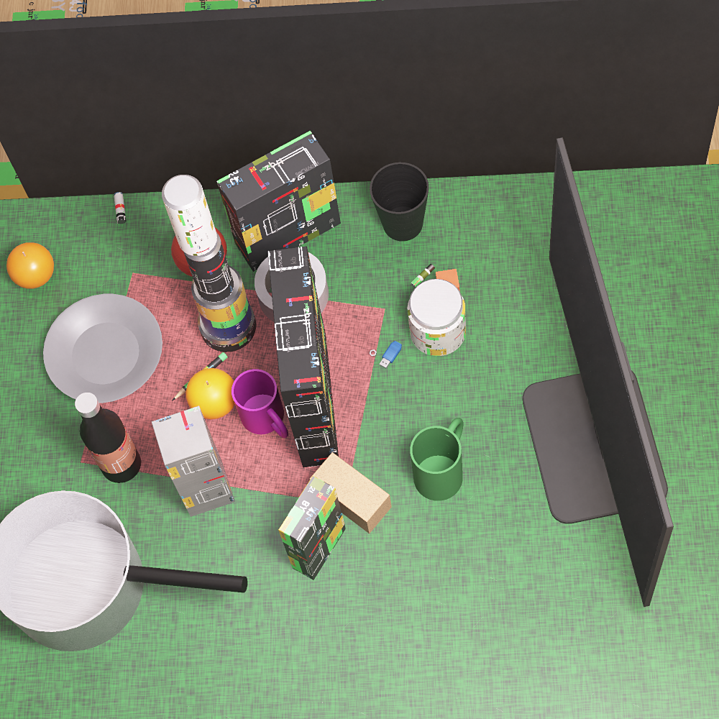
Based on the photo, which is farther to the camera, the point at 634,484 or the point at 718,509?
the point at 718,509

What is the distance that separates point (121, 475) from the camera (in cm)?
242.2

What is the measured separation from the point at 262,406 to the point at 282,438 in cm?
5.8

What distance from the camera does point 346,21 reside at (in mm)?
2569

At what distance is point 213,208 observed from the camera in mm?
2627

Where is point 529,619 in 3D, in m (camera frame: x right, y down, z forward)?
(0.235, 0.359, 2.321)

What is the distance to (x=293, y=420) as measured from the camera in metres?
2.27

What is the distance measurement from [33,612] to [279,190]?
2.280 feet

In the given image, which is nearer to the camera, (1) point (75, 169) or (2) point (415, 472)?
(2) point (415, 472)

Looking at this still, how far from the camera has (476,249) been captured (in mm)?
2564

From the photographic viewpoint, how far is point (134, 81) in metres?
2.71

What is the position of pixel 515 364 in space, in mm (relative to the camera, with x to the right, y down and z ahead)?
(230, 8, 2480)

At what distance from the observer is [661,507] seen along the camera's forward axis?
1.95m

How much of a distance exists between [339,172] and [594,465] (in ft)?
2.77

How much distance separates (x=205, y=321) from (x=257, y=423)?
0.17 meters

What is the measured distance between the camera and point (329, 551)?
2.37m

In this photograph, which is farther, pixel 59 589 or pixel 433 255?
pixel 433 255
